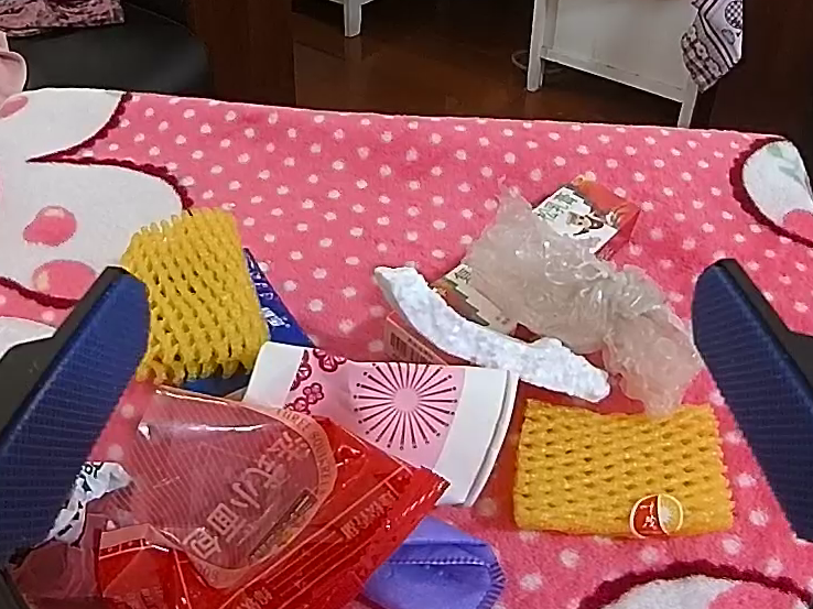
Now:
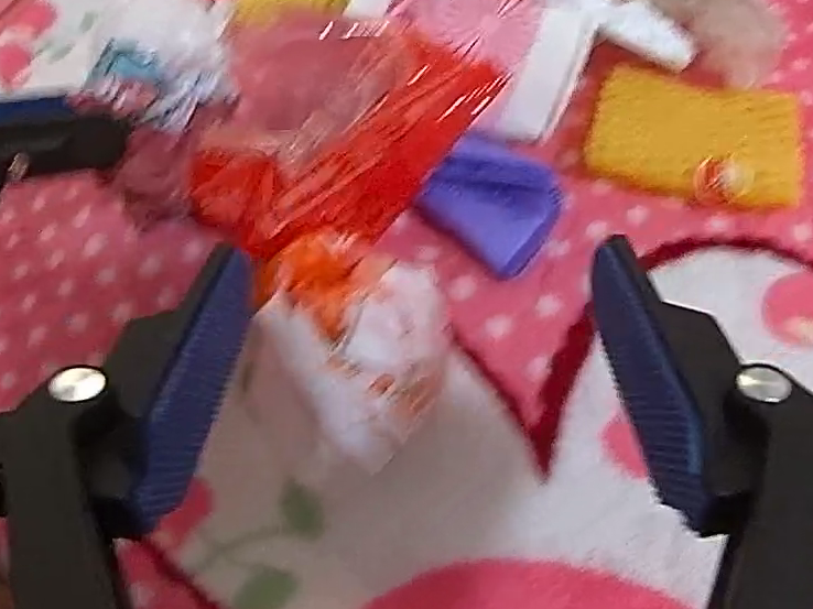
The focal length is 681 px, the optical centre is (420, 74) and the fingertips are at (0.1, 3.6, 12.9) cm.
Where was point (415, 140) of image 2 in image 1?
[354, 556]
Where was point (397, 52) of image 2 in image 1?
[311, 446]
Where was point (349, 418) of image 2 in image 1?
out of view
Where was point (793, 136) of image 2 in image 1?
[715, 452]
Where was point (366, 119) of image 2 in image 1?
[297, 535]
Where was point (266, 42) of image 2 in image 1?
[158, 423]
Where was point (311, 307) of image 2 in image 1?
out of view
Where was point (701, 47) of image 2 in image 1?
[617, 377]
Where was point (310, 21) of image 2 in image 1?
[204, 406]
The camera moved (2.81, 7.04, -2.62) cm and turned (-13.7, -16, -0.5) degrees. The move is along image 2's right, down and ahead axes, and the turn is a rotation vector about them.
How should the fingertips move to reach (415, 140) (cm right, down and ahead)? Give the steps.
Same point in image 1: (354, 556)
Lens distortion: too large to triangulate
Depth: about 19.8 cm
Right of the camera = (x - centre x) * depth / focal length = (415 - 420) * 19.8 / 681 = -0.1 cm
Down from the camera = (y - centre y) * depth / focal length = (140 - 74) * 19.8 / 681 = 1.9 cm
From the fingertips = (right, down, depth) - fingertips = (-0.1, 1.9, 19.8) - (0.1, 3.6, 12.9) = (-0.2, -1.7, 6.9) cm
If I closed now, would that point be between the fingertips? no
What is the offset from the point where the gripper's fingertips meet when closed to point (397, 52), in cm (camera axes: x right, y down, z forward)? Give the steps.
Same point in image 1: (311, 446)
Lens distortion: too large to triangulate
Depth: about 22.2 cm
Right of the camera = (x - centre x) * depth / focal length = (397 - 420) * 22.2 / 681 = -0.7 cm
Down from the camera = (y - centre y) * depth / focal length = (52 - 74) * 22.2 / 681 = -0.7 cm
From the fingertips = (right, down, depth) - fingertips = (-0.7, -0.7, 22.2) - (0.1, 3.6, 12.9) = (-0.8, -4.3, 9.3) cm
If I closed now, would that point be between the fingertips? no
